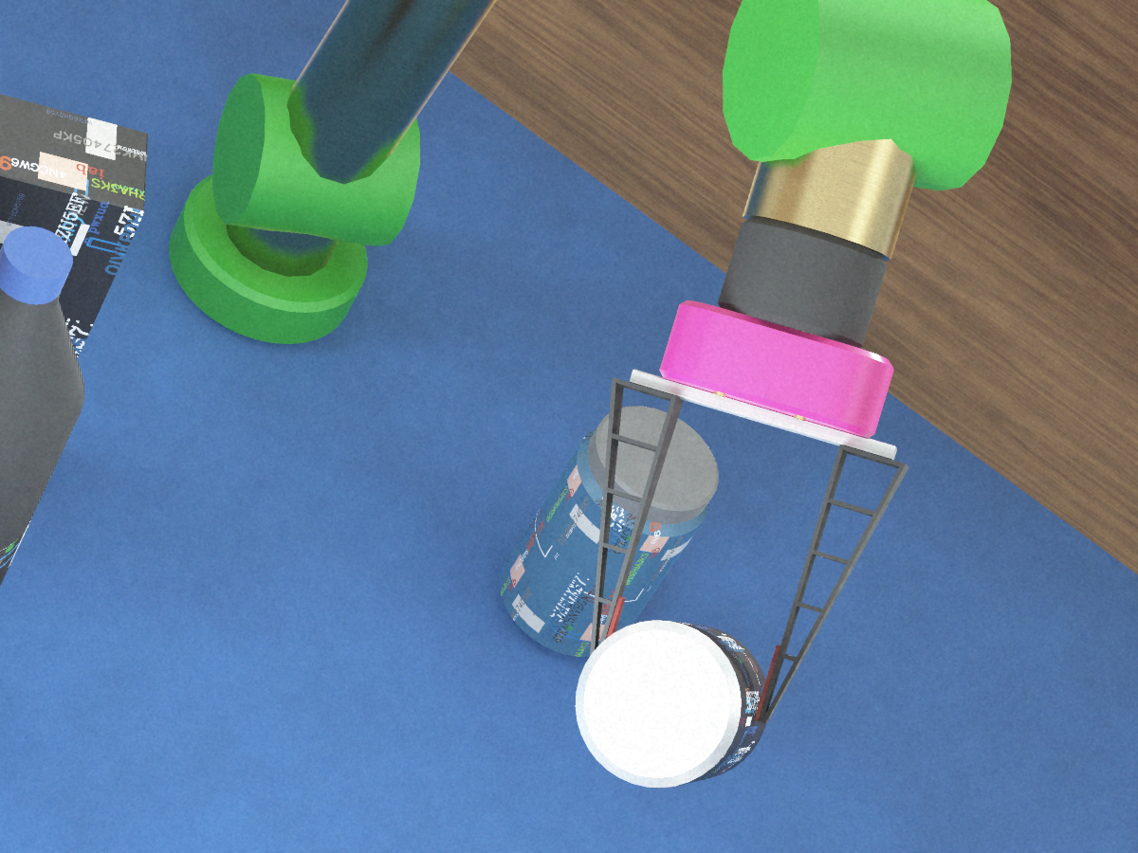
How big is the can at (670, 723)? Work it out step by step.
Real size ≈ 6.5 cm
Edge pixels: (670, 621), (670, 786)
Size in pixels = 786 − 621 = 165 px
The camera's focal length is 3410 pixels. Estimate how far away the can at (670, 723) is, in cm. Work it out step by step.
Distance from the camera = focal length × real size / size in pixels = 3410 × 6.5 / 165 = 134.3 cm
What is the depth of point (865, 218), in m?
1.379
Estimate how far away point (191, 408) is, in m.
1.845
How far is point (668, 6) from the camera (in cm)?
216.5
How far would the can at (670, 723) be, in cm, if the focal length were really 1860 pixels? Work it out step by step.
Distance from the camera = focal length × real size / size in pixels = 1860 × 6.5 / 165 = 73.3 cm
